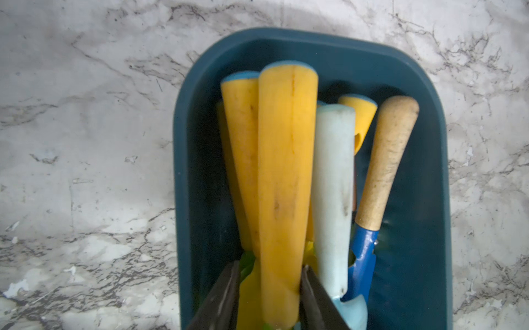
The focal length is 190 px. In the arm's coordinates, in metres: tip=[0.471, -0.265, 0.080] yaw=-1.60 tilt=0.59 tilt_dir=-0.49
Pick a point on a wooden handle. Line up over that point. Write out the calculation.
Wooden handle: pixel (386, 163)
Going straight down, the gripper lands at: (266, 272)
Error right in the image ~ 0.087 m
Error up in the image ~ 0.056 m
Image right, in the arm's axes = (cos(yaw), sin(yaw)) = (cos(-1.60), sin(-1.60)) = (-0.029, -1.000)
Image up, in the arm's axes = (-sin(yaw), cos(yaw)) = (1.000, -0.029)
Move = error right * image right + error up * image up = 0.087 * (-0.029, -1.000) + 0.056 * (1.000, -0.029) = (0.053, -0.089) m
Target = tip + move = (0.471, -0.265) + (0.053, -0.089) = (0.524, -0.354) m
Distance to move = sqrt(0.053**2 + (-0.089)**2) = 0.104 m
Lined up to begin with (within 0.02 m)? 0.104 >= 0.02, so no
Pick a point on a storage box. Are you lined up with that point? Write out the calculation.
Storage box: pixel (183, 172)
Going straight down, the gripper lands at: (266, 272)
Error right in the image ~ -0.039 m
Error up in the image ~ 0.048 m
Image right, in the arm's axes = (cos(yaw), sin(yaw)) = (cos(-1.60), sin(-1.60)) = (-0.029, -1.000)
Image up, in the arm's axes = (-sin(yaw), cos(yaw)) = (1.000, -0.029)
Move = error right * image right + error up * image up = -0.039 * (-0.029, -1.000) + 0.048 * (1.000, -0.029) = (0.049, 0.038) m
Target = tip + move = (0.471, -0.265) + (0.049, 0.038) = (0.520, -0.227) m
Distance to move = sqrt(0.049**2 + 0.038**2) = 0.062 m
Lined up (within 0.02 m)? 0.062 >= 0.02, so no
